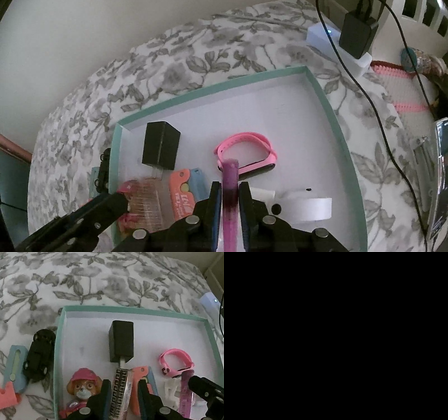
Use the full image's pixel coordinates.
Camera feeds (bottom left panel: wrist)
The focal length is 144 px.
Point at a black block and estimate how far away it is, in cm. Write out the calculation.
Pixel: (121, 341)
Edges: (121, 320), (121, 361)
Apparent size = 361 - 320 = 41 px
Real size: about 5.7 cm
Depth = focal length * real size / apparent size = 144 * 5.7 / 41 = 20.0 cm
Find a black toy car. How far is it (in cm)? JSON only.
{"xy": [39, 355], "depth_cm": 17.0}
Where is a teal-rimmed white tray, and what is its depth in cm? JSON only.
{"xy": [133, 311], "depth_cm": 23.8}
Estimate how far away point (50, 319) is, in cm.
21.7
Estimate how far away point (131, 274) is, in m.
0.31
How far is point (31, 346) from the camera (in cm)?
17.2
